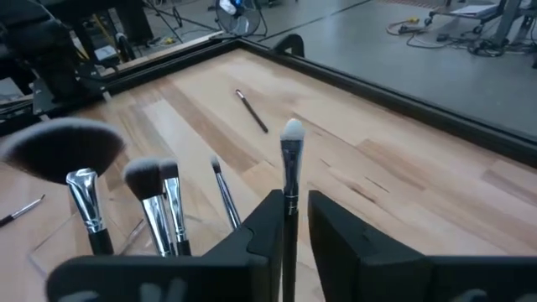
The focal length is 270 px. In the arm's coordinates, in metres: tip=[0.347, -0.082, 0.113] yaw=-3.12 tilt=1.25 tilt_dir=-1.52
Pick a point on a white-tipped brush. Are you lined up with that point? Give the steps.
White-tipped brush: pixel (290, 168)
Where the gripper would land if lowered straight down: (295, 198)
Offset right in the image ≈ -0.001 m
Offset up in the image ≈ 0.002 m
Image right, in the arm's axes = (cos(yaw), sin(yaw)) = (cos(-3.12), sin(-3.12)) = (-1.000, -0.022)
Image up, in the arm's axes = (-sin(yaw), cos(yaw)) = (0.022, -1.000)
Move = offset right * image right + offset up * image up = -0.001 * (-1.000, -0.022) + 0.002 * (0.022, -1.000) = (0.001, -0.002) m
Target = tip + move = (0.347, -0.082) + (0.001, -0.002) = (0.348, -0.084) m
Distance to move = sqrt(0.001^2 + (-0.002)^2) = 0.002 m
Lined up (within 0.02 m)? 0.002 < 0.02, so yes
